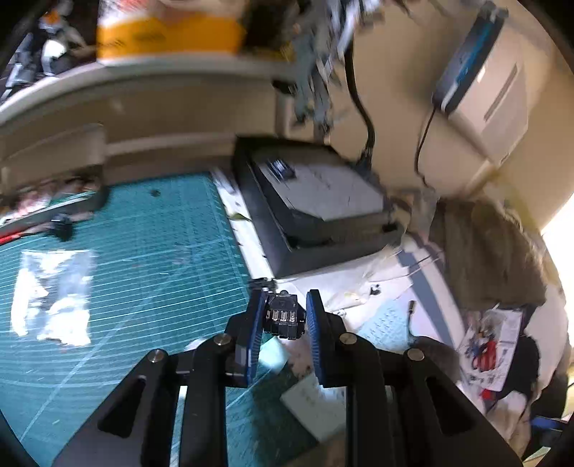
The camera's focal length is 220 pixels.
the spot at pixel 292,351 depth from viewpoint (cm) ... 15.1
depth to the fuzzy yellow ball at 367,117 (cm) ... Fuzzy yellow ball not found.
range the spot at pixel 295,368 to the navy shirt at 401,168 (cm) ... Not in the image.
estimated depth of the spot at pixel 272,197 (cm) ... 18.0
